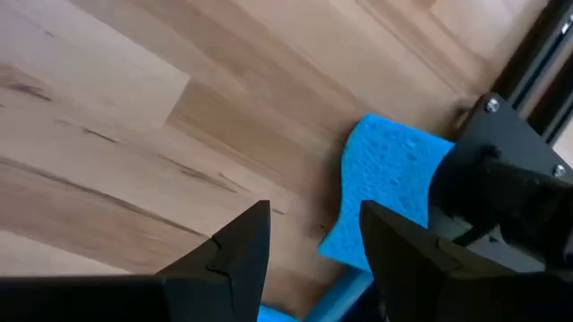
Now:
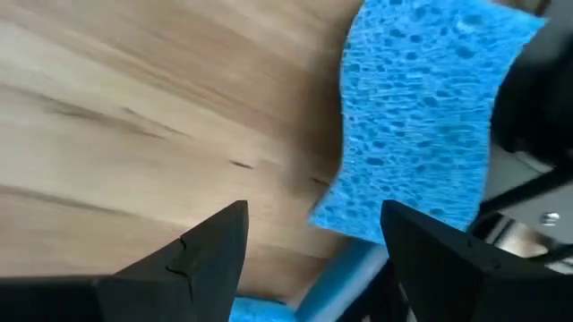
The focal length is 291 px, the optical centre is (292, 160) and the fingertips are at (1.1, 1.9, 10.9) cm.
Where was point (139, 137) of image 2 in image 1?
[222, 190]
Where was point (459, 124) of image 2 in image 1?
[410, 197]
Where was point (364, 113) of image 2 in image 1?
[355, 186]
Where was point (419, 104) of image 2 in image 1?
[386, 183]
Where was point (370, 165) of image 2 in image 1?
[358, 218]
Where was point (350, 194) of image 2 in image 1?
[344, 235]
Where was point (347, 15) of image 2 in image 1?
[347, 131]
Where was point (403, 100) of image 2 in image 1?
[377, 181]
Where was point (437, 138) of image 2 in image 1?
[397, 204]
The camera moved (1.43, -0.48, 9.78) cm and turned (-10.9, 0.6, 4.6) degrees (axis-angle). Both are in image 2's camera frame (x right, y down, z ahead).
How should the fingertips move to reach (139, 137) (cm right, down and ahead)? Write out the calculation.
In image 1: (222, 190)
Lens distortion: small
With the camera's turn undone = (222, 190) rotated by (10.9, -0.6, -4.6) degrees = (219, 140)
Shift in x = 219 − 139 = 80 px
Pixels from centre = 219 − 292 = -73 px
Depth = (focal length × move right − pixels from centre × move ahead) / shift = (291 × 1.43 − (-73) × 9.78) / 80 = (416.13 − (-713.94)) / 80 = 1130.07 / 80 = 14.1 cm
Right of the camera = (x − centre x) × depth / focal length = (139 − 292) × 14.1 / 291 = -7.4 cm
Down from the camera = (y − centre y) × depth / focal length = (137 − 160) × 14.1 / 291 = -1.1 cm
From the fingertips = (right, down, depth) − fingertips = (-7.4, -1.1, 14.1) − (1.1, 1.9, 10.9) = (-8.5, -3.0, 3.2) cm
If I closed now, would that point be between the fingertips? no
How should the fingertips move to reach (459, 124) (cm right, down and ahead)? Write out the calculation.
In image 1: (410, 197)
Lens distortion: small
With the camera's turn undone = (410, 197) rotated by (10.9, -0.6, -4.6) degrees = (406, 132)
Shift in x = 406 − 459 = -53 px
Pixels from centre = 406 − 292 = 114 px
Depth = (focal length × move right − pixels from centre × move ahead) / shift = (291 × 1.43 − 114 × 9.78) / (-53) = (416.13 − 1114.92) / (-53) = -698.79 / (-53) = 13.2 cm
Right of the camera = (x − centre x) × depth / focal length = (459 − 292) × 13.2 / 291 = 7.6 cm
Down from the camera = (y − centre y) × depth / focal length = (124 − 160) × 13.2 / 291 = -1.6 cm
From the fingertips = (right, down, depth) − fingertips = (7.6, -1.6, 13.2) − (1.1, 1.9, 10.9) = (6.5, -3.5, 2.3) cm
If I closed now, would that point be between the fingertips? no
